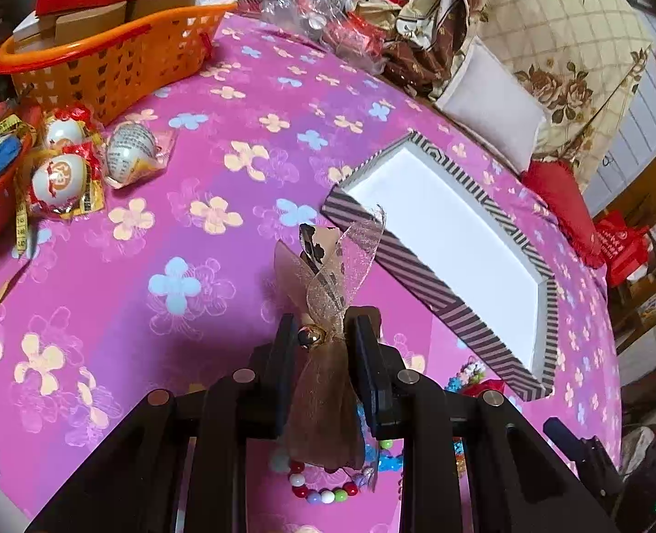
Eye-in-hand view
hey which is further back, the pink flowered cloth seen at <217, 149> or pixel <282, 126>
pixel <282, 126>
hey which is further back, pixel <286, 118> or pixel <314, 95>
pixel <314, 95>
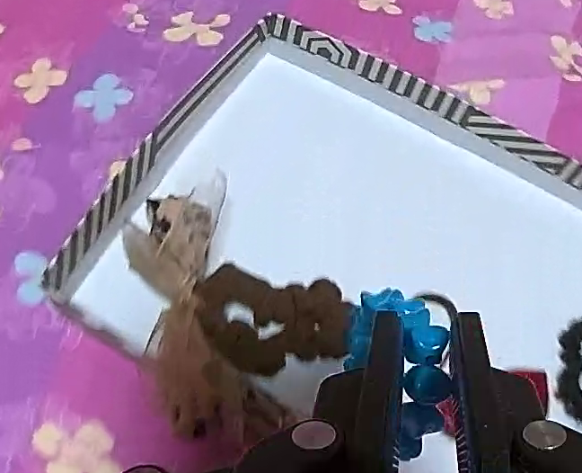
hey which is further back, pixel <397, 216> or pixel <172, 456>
pixel <397, 216>
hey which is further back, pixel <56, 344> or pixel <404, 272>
pixel <404, 272>
